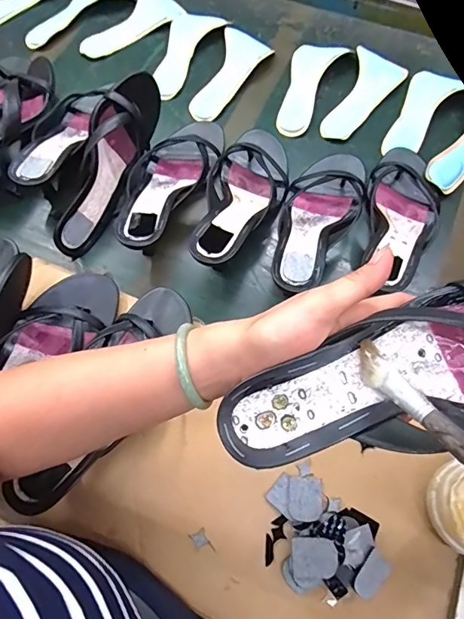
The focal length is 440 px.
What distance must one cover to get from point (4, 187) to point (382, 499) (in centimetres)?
57.1

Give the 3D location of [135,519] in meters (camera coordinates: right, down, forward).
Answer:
(-0.090, 0.196, 0.412)

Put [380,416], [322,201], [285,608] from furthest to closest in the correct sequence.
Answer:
[322,201], [285,608], [380,416]

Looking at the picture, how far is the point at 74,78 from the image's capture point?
674 millimetres

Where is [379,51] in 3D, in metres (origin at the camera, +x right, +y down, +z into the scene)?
(0.232, -0.406, 0.698)

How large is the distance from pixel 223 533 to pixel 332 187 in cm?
42.7

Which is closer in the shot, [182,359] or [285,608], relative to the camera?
[182,359]

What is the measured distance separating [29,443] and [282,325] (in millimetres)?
195

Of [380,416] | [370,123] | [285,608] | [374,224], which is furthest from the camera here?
[370,123]

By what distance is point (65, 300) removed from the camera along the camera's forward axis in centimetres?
46.7

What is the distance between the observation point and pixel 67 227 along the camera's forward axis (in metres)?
0.523

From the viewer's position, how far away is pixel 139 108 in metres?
0.550

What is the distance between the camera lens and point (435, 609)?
1.272 ft

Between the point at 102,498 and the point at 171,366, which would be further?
the point at 102,498

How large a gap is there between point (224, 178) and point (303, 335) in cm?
38.2

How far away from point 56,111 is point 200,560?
1.853ft

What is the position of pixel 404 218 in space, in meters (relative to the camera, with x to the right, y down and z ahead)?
(0.219, -0.116, 0.561)

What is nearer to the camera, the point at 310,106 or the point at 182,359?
the point at 182,359

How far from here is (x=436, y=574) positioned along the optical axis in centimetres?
39.6

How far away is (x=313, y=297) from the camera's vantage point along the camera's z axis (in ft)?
0.864

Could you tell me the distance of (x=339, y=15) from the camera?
29.25 inches

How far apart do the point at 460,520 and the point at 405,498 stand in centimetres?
5.2

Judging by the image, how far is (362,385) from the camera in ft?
0.901
